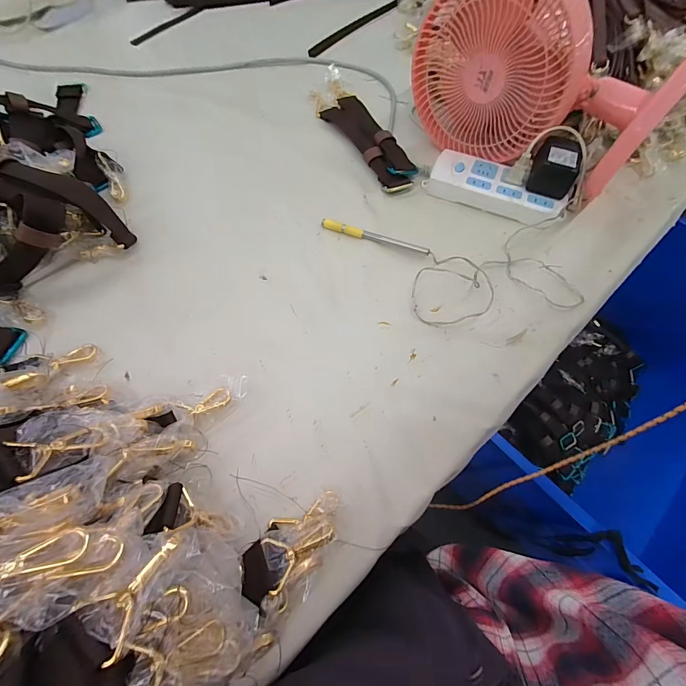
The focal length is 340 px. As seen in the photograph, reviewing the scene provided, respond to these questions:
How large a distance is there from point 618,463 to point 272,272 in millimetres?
1262

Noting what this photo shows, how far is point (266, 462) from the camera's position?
0.329m

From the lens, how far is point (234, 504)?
0.310 meters

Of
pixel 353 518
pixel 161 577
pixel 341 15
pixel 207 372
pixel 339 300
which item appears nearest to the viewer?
pixel 161 577

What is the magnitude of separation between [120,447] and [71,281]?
257 millimetres

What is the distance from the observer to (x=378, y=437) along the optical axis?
1.108 feet

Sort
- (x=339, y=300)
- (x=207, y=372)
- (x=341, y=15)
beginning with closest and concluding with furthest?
(x=207, y=372), (x=339, y=300), (x=341, y=15)

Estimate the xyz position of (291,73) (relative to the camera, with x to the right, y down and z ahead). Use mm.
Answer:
(-93, -485, 613)

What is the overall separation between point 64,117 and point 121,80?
13.8 centimetres

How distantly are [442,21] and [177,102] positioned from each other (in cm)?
43.8

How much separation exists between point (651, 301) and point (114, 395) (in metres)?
1.346

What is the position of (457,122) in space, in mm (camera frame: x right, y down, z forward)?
(167, -322, 498)

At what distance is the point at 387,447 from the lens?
1.091 ft

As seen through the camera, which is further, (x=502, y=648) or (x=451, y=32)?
(x=451, y=32)

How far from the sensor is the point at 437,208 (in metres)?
0.484

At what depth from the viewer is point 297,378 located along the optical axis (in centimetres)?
36.9

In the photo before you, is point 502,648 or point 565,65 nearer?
point 502,648

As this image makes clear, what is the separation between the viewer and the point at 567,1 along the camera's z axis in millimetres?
355

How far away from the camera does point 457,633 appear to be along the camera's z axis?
0.744ft

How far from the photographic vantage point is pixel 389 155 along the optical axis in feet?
1.670

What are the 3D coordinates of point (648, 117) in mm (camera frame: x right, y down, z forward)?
(322, -238, 360)

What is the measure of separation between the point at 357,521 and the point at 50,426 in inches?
9.87
